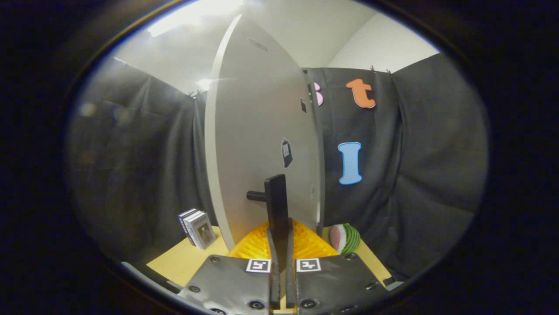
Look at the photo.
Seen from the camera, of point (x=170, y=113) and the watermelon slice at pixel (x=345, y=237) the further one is point (x=170, y=113).
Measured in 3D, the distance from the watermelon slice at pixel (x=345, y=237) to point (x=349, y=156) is 576 mm.
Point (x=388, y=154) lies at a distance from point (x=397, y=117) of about 334 mm.
